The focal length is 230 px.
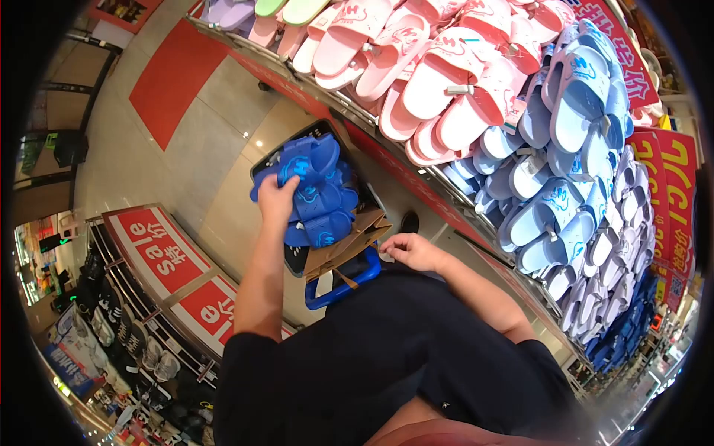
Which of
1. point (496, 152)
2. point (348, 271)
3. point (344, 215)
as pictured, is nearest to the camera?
point (496, 152)

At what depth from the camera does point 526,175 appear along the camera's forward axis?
1.282ft

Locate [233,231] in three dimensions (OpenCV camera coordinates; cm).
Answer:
(-92.4, 6.1, 145.3)

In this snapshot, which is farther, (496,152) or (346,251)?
(346,251)

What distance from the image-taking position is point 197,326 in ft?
2.608

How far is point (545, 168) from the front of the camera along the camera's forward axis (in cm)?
38.6

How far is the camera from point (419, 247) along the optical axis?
456 mm

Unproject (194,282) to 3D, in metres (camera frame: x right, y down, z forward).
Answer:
(-0.990, 0.356, 1.054)

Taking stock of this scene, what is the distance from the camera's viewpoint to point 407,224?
1.354m

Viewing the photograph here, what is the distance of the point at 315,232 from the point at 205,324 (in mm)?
825

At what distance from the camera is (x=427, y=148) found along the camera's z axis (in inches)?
17.23

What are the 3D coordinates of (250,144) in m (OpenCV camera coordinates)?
(-0.728, -0.511, 1.305)

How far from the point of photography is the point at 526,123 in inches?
13.09

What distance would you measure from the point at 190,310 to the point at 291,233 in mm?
776

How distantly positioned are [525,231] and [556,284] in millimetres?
396

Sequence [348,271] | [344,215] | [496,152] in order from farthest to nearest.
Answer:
[344,215] → [348,271] → [496,152]

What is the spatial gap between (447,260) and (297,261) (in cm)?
57.6

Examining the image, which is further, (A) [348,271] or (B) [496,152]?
(A) [348,271]

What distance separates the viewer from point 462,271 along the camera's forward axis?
41.1 centimetres

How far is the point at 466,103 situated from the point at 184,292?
1.441m

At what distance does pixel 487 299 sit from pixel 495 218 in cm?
34.5

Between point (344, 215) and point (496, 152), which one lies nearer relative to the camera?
point (496, 152)

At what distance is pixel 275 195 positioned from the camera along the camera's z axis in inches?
17.09
